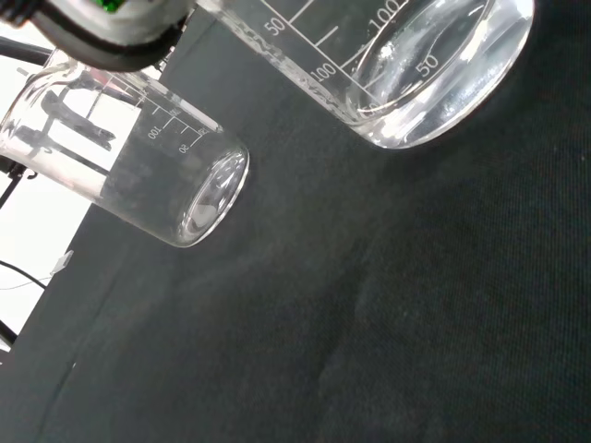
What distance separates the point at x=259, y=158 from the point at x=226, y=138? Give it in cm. 1.9 cm
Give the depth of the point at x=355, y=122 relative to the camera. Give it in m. I'd say 0.165 m.
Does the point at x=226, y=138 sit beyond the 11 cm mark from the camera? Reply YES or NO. YES
